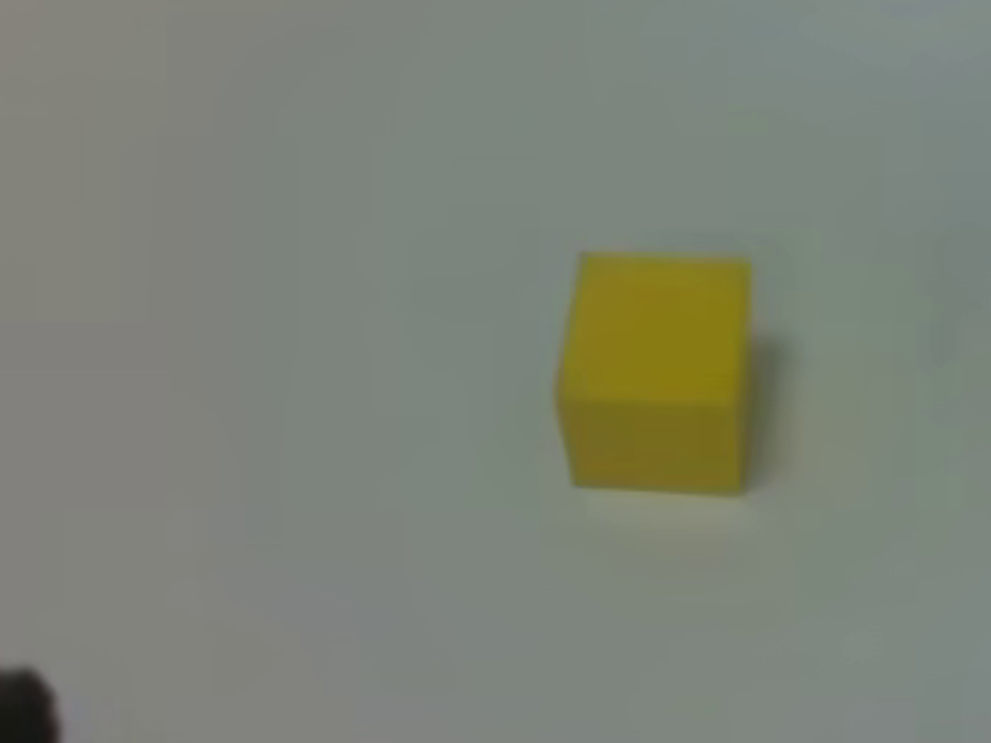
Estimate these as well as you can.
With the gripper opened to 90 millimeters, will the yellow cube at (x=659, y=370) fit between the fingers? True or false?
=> true
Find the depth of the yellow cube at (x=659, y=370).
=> 38.3 centimeters
